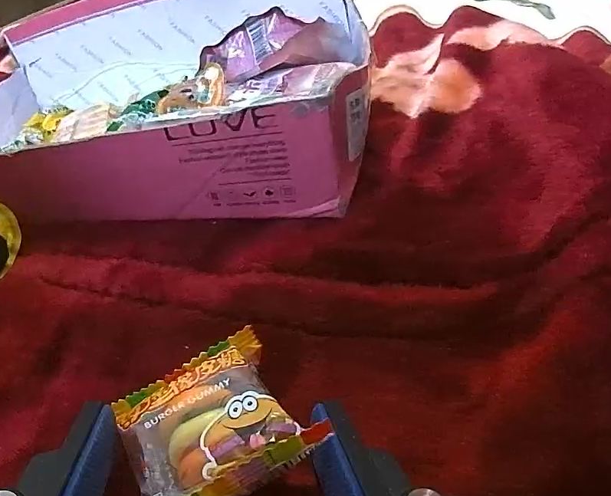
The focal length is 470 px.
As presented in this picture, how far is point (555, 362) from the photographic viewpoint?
107 mm

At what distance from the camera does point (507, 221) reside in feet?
0.53

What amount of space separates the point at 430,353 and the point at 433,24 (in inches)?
13.51

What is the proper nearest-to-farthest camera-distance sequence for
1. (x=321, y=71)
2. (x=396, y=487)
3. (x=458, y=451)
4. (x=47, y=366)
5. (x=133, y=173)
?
(x=396, y=487)
(x=458, y=451)
(x=47, y=366)
(x=133, y=173)
(x=321, y=71)

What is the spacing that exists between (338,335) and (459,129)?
0.426 ft

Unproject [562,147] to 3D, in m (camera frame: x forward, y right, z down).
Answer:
(0.158, 0.099, -0.039)

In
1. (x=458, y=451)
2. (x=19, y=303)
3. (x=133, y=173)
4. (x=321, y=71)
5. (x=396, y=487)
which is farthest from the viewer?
(x=321, y=71)

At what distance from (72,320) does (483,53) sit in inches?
9.97

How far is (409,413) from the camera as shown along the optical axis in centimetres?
11.5

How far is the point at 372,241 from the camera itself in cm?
17.3

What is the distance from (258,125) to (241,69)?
0.09m

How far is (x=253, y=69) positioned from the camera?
23.2cm

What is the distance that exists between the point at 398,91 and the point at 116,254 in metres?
0.19

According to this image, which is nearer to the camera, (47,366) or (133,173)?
(47,366)

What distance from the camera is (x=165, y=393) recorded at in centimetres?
11.3

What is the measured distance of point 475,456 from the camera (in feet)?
0.32

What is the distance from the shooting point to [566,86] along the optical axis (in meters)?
0.18

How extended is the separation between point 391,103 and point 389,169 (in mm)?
64

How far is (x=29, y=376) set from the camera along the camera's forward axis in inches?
5.46

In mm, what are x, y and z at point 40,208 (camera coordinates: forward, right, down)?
(208, -130, -22)

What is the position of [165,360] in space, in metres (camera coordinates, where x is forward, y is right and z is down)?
(0.142, -0.044, 0.036)

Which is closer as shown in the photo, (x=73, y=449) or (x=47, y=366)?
(x=73, y=449)
